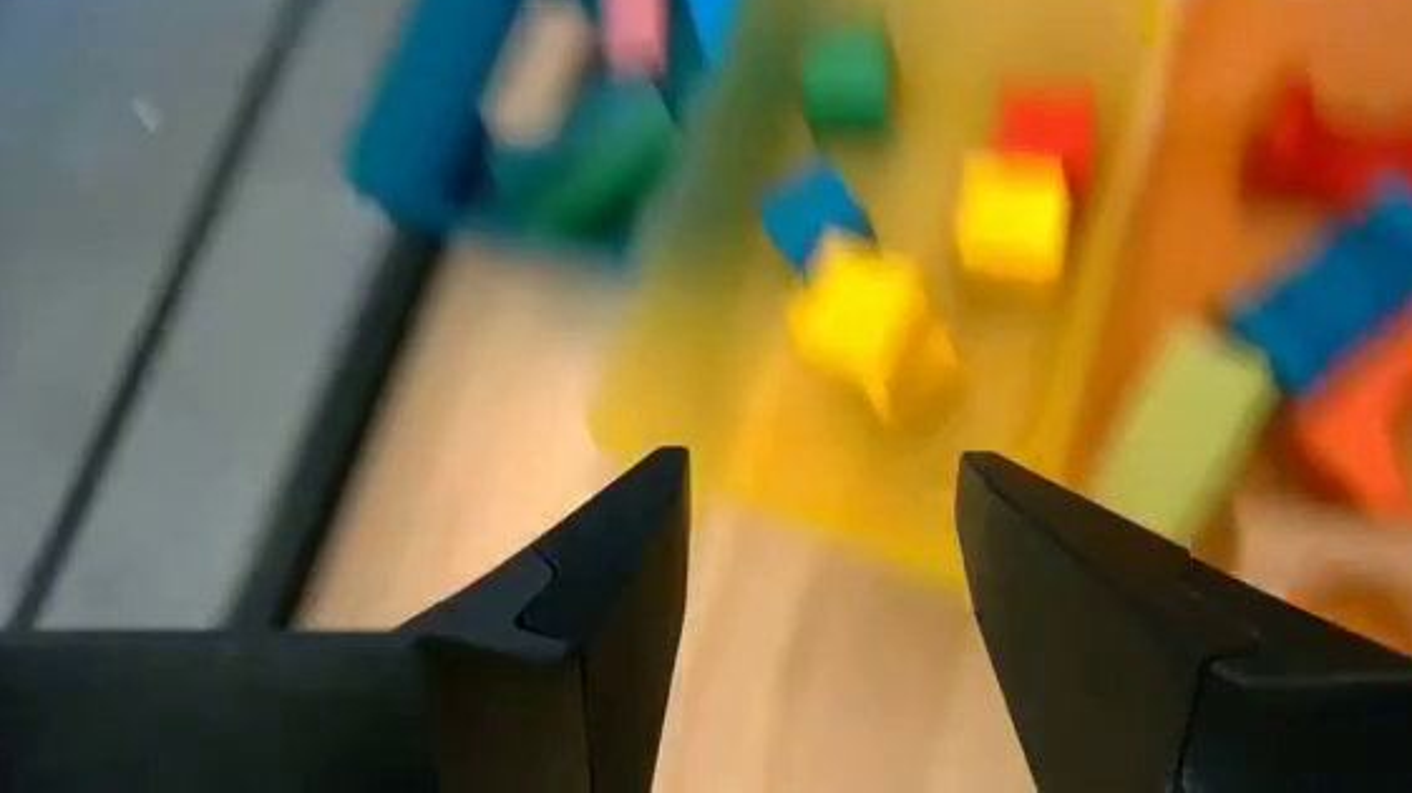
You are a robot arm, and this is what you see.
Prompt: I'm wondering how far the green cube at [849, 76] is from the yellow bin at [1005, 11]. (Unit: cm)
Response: 5.4 centimetres

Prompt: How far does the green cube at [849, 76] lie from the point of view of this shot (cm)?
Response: 28.5 centimetres

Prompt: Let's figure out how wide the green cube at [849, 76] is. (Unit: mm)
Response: 32 millimetres

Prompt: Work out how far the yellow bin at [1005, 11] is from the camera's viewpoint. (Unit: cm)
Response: 26.3 centimetres

